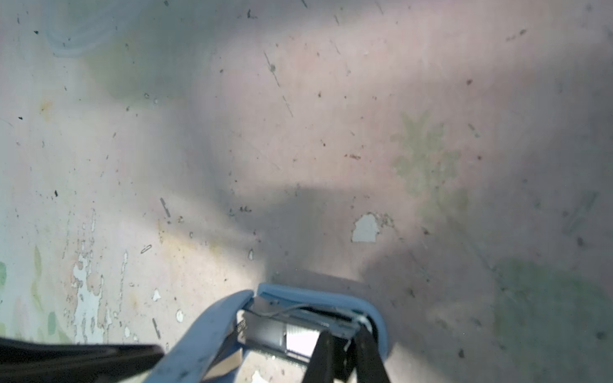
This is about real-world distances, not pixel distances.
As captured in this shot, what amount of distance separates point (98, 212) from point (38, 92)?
0.123 m

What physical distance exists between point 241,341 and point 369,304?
0.158 ft

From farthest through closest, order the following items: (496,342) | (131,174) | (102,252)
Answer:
(102,252) → (131,174) → (496,342)

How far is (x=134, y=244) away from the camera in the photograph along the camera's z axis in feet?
0.638

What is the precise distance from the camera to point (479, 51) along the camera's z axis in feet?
0.251

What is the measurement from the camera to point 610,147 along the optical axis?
0.062 m

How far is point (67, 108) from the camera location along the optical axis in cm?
23.2

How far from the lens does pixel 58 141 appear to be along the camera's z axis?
246mm

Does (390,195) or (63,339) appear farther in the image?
(63,339)

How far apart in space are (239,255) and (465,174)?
10.6 cm

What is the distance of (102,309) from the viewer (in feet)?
0.743

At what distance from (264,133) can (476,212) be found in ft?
0.290

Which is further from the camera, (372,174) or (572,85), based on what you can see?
(372,174)

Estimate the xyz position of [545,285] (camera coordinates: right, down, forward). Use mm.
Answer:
(68, 25, 72)

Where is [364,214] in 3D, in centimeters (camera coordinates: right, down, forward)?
(2.2, 0.8, 10.2)

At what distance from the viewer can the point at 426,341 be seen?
93mm

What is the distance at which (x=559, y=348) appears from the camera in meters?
0.071
